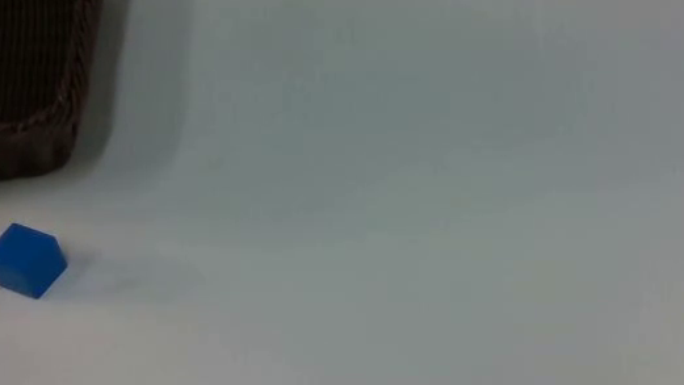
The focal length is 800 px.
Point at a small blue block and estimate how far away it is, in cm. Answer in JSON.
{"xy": [26, 260], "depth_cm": 46.2}
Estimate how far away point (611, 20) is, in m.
0.644
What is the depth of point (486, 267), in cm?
48.7
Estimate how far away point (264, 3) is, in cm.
66.7
